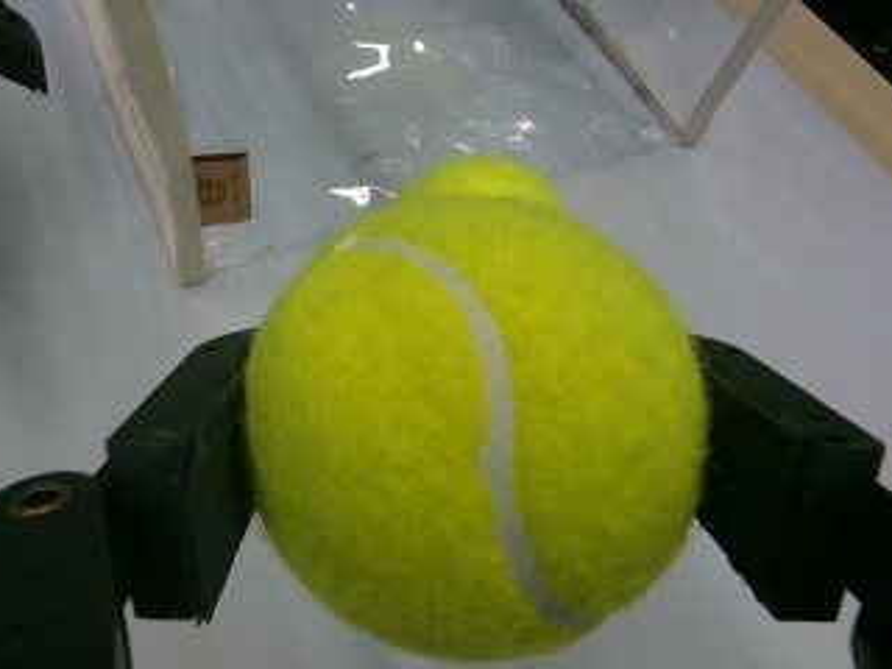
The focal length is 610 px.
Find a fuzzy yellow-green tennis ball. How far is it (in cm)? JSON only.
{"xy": [475, 419], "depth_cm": 6.4}
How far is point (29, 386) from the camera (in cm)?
20.2
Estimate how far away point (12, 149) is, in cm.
24.5
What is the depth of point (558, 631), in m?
0.07
